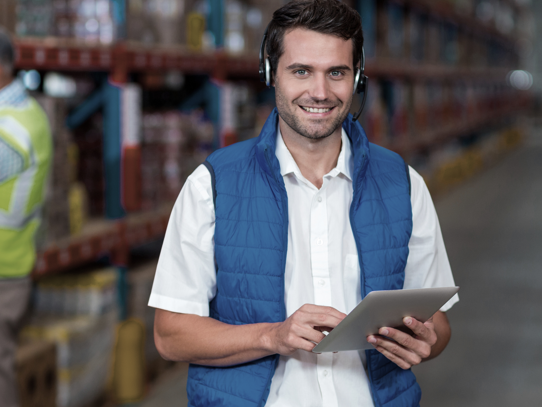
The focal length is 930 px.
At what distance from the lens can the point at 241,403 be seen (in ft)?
6.90

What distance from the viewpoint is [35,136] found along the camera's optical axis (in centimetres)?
381

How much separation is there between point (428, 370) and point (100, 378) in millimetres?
2402

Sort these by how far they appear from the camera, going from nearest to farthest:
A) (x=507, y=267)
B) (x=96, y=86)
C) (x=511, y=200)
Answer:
(x=96, y=86) < (x=507, y=267) < (x=511, y=200)

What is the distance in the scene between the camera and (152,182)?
6506mm

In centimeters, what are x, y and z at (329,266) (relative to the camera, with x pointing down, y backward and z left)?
(15, -218, -14)

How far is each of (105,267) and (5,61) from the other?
2.62 meters

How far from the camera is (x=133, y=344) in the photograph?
575 centimetres

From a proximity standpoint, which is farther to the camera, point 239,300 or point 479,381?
point 479,381

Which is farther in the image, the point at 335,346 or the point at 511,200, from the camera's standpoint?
the point at 511,200

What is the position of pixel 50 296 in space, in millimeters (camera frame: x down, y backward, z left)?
(577, -5729, 1379)

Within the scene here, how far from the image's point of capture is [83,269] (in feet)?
20.3

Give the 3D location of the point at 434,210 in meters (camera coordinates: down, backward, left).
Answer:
(0.02, -2.24, -0.39)

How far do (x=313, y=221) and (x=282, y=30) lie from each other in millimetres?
445

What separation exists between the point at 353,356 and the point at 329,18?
0.78 m

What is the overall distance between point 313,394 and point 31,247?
2.11 meters

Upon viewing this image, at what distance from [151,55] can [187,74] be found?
2.19m

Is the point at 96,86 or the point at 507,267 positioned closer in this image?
the point at 96,86

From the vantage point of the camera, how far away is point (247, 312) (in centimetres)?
213

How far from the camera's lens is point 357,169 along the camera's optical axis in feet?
7.17

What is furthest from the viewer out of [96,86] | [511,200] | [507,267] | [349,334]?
[511,200]

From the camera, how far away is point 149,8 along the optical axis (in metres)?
6.40

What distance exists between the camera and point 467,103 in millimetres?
21333
